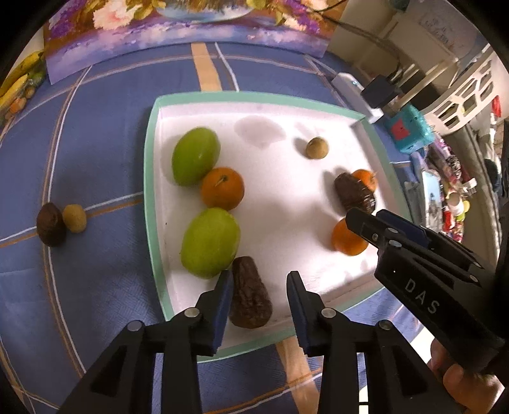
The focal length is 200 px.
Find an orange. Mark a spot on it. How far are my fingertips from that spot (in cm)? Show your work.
Where the fingertips would meet: pixel (257, 274), depth: about 13.1 cm
Orange: pixel (222, 188), depth: about 14.1 cm
Ahead = object depth - fingertip depth = 14.1 - 13.1 = 1.0 cm
Right of the fingertips: about -2.5 cm
Down from the fingertips: about -6.1 cm
Straight-line distance = sqrt(ahead^2 + right^2 + down^2) = sqrt(1.0^2 + (-2.5)^2 + (-6.1)^2) = 6.7 cm
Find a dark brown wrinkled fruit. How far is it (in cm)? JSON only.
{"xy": [249, 293], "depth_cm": 11.5}
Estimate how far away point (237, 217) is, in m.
0.169
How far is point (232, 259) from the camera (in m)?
0.136
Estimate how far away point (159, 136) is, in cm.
16.4
